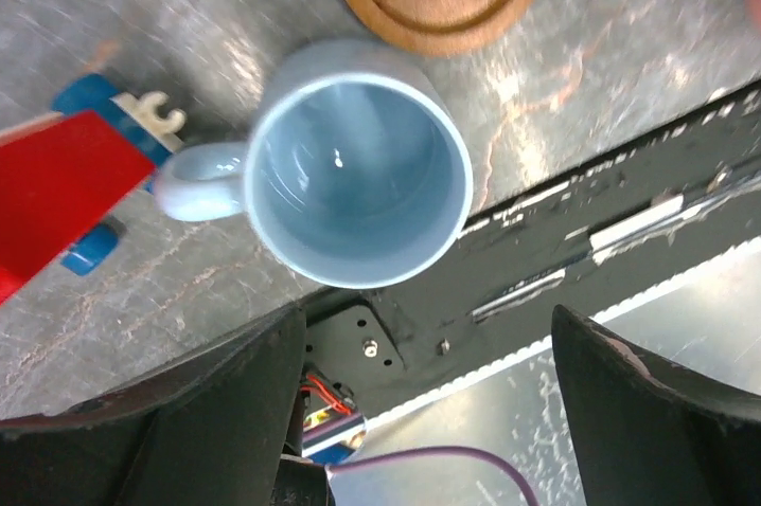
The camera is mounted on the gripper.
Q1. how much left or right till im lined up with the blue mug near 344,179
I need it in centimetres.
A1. left by 4.7 cm

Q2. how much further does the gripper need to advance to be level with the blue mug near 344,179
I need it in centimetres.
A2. 11.9 cm

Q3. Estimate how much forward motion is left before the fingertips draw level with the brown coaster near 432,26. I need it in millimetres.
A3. 152 mm

